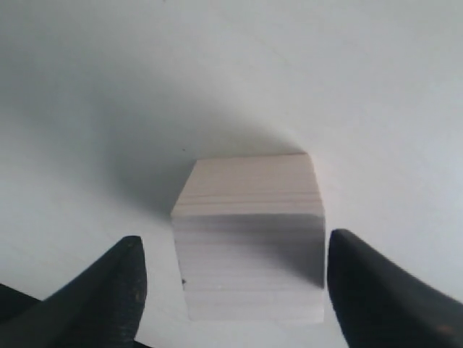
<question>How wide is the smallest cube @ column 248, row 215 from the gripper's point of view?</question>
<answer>0.046m.</answer>
